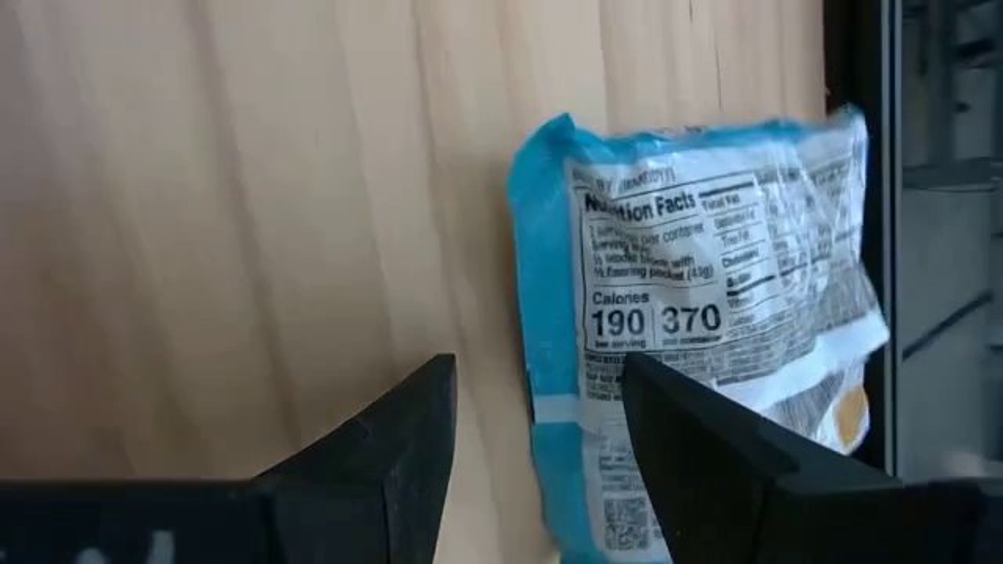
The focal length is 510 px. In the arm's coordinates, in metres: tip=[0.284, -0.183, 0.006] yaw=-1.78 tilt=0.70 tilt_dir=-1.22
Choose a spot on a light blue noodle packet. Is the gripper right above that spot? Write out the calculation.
Light blue noodle packet: at (687, 229)
Spot straight below the gripper: (532, 371)
Gap right in the image ≈ 0.021 m
Gap up in the image ≈ 0.031 m
Image right, in the arm's axes = (cos(yaw), sin(yaw)) = (cos(-1.78), sin(-1.78)) = (-0.208, -0.978)
Image up, in the arm's axes = (-sin(yaw), cos(yaw)) = (0.978, -0.208)
Move = gap right · image right + gap up · image up = 0.021 · (-0.208, -0.978) + 0.031 · (0.978, -0.208) = (0.026, -0.027) m
Goal = tip + move = (0.284, -0.183) + (0.026, -0.027) = (0.310, -0.210) m
Distance to move = √(0.026² + (-0.027)²) = 0.037 m
Lined up (within 0.02 m)? 0.037 ≥ 0.02, so no
